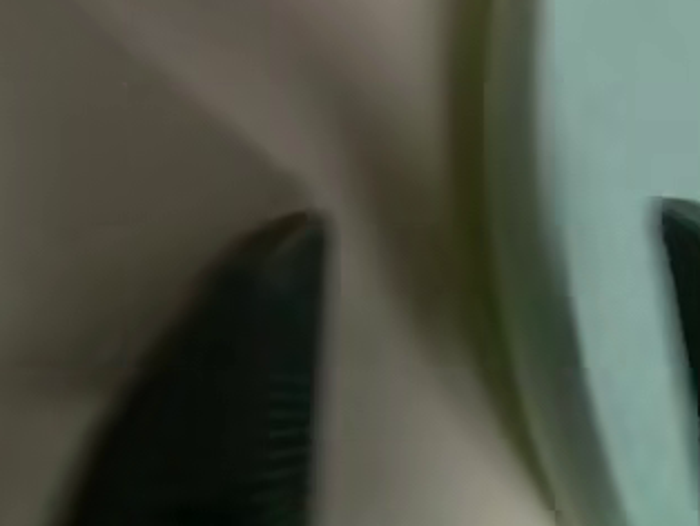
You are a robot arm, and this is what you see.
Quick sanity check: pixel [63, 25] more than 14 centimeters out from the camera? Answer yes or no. no
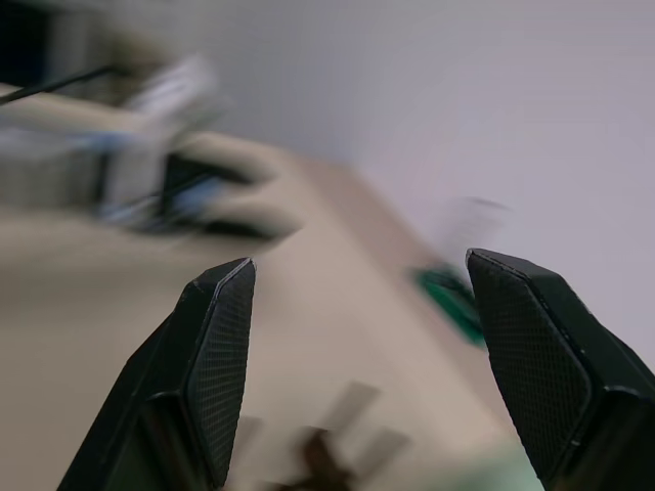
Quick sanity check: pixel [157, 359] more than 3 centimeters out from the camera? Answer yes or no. yes
